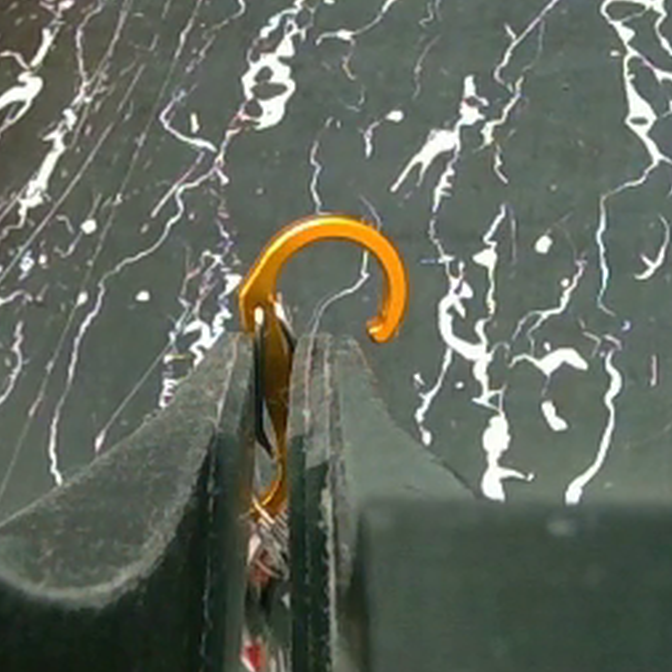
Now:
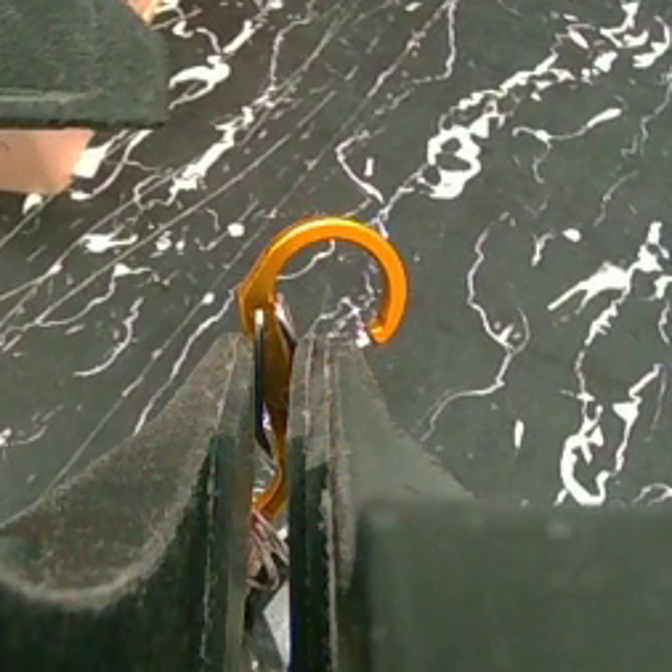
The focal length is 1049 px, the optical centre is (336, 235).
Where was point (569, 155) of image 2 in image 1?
[373, 43]
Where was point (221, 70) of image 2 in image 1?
[34, 84]
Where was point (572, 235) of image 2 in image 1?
[395, 115]
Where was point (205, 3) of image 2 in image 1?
[2, 27]
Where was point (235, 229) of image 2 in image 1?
[88, 226]
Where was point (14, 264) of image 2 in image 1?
out of view
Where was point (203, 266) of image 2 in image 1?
[69, 271]
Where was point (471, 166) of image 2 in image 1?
[286, 87]
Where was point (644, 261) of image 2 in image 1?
[466, 116]
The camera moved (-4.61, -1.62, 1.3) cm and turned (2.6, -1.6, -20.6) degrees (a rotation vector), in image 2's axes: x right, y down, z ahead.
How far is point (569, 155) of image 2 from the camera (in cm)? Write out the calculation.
In image 1: (373, 43)
Lens distortion: small
Corrected for the turn = (373, 43) rotated by (-2.6, 1.6, 20.6) degrees = (458, 121)
Parallax in x = 458 - 569 = -111 px
Pixels from centre = 458 - 336 = 122 px
Depth = (focal length * move right - pixels from centre * move ahead) / parallax = (1049 * (-4.61) - 122 * 1.3) / (-111) = (-4835.89 - 158.6) / (-111) = -4994.49 / (-111) = 45.0 cm
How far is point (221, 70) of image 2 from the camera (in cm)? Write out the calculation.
In image 1: (34, 84)
Lens distortion: small
Corrected for the turn = (34, 84) rotated by (-2.6, 1.6, 20.6) degrees = (130, 42)
Parallax in x = 130 - 221 = -91 px
Pixels from centre = 130 - 336 = -206 px
Depth = (focal length * move right - pixels from centre * move ahead) / parallax = (1049 * (-4.61) - (-206) * 1.3) / (-91) = (-4835.89 - (-267.8)) / (-91) = -4568.09 / (-91) = 50.2 cm
